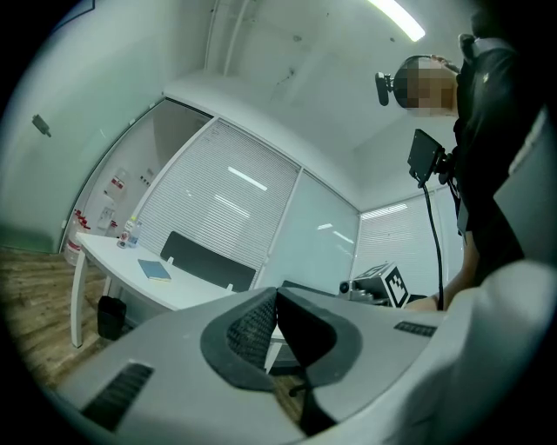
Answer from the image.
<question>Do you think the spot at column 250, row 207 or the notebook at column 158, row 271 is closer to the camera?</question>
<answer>notebook at column 158, row 271</answer>
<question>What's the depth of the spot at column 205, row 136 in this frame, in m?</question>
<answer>1.208</answer>
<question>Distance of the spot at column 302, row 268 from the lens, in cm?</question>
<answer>137.5</answer>
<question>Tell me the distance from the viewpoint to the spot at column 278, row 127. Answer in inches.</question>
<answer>64.5</answer>
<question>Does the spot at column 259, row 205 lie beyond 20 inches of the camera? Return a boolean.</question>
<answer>True</answer>
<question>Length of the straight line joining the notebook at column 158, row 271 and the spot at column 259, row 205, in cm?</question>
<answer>100.0</answer>
